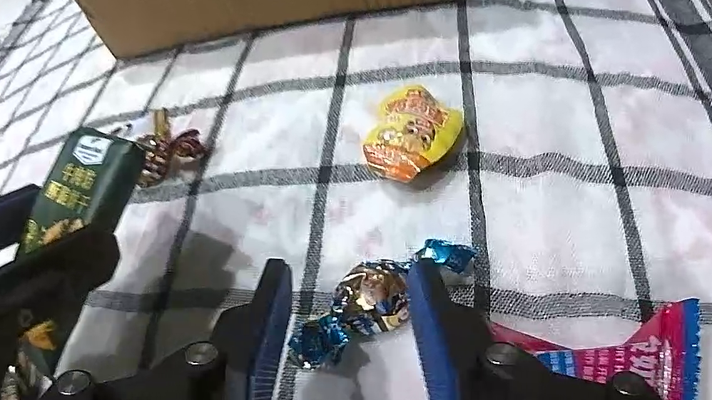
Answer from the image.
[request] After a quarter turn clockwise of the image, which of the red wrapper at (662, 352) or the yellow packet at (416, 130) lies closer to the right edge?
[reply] The yellow packet.
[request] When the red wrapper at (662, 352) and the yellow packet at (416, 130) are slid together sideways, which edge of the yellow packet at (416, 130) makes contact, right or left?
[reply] Right.
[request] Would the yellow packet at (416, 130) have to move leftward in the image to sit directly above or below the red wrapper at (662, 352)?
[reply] No.
